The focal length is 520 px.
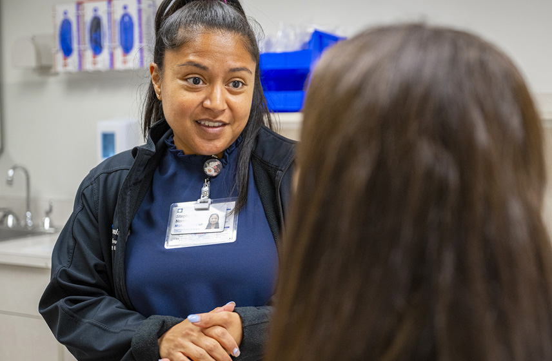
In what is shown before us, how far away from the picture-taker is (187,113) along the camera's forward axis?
1305mm

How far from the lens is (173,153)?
1412 mm

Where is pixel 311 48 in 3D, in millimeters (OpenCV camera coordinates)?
(143, -536, 2104)

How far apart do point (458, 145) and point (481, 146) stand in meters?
0.02

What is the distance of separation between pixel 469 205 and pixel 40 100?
3.33 metres

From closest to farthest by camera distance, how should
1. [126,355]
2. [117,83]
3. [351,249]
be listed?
[351,249]
[126,355]
[117,83]

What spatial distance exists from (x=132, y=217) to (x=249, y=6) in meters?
1.87

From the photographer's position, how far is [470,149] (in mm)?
493

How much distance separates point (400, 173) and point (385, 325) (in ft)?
0.49

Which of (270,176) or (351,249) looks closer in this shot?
(351,249)

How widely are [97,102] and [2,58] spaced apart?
781 millimetres

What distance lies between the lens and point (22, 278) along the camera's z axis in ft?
8.54

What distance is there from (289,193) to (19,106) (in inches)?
108

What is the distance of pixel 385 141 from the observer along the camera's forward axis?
51 centimetres

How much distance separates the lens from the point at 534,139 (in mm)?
525

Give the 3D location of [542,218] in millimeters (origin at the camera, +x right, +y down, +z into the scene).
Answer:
(268, 38, 521)

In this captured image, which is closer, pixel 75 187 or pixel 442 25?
pixel 442 25

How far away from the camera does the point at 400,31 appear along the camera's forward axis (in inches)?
21.6

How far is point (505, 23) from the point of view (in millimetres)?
2359

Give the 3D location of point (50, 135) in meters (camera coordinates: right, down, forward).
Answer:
(-1.44, -0.29, 3.31)

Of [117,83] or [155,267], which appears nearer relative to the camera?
[155,267]

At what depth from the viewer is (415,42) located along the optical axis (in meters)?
0.53

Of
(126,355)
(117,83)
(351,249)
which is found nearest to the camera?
(351,249)
